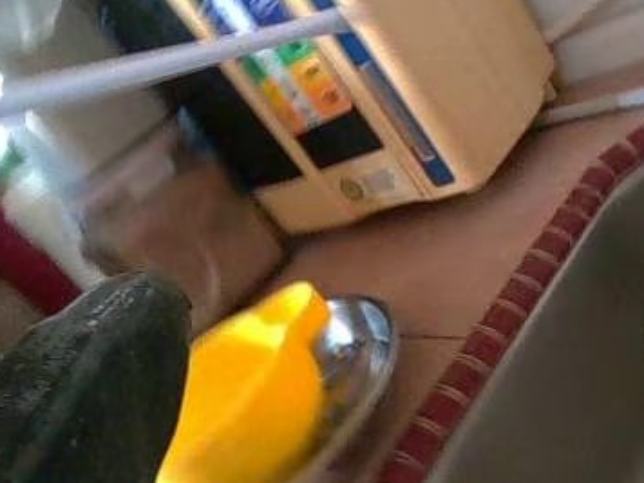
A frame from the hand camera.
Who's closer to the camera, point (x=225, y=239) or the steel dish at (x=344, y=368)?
The steel dish at (x=344, y=368) sits closer.

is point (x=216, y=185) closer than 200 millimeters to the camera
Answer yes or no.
No.

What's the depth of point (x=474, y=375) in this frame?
I'd say 333 millimeters.

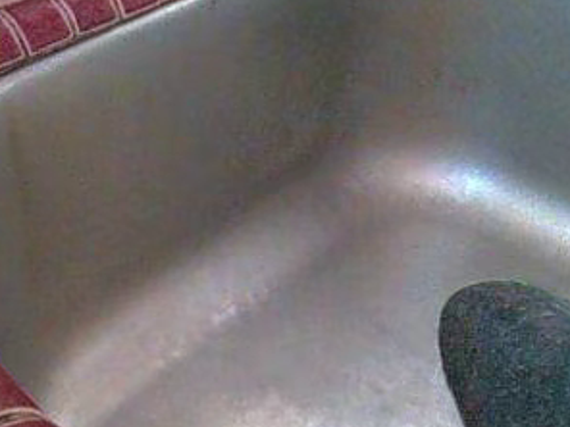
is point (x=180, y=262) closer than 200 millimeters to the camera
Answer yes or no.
No.

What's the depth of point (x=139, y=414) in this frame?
I'd say 312 millimeters.

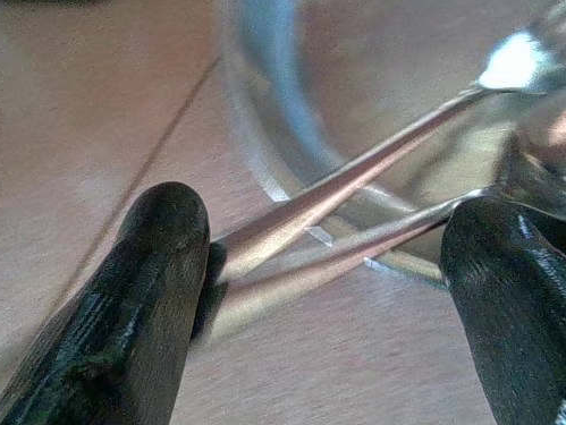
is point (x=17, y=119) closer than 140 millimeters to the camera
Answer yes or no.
No.

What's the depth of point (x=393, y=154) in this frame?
I'd say 129 millimeters.

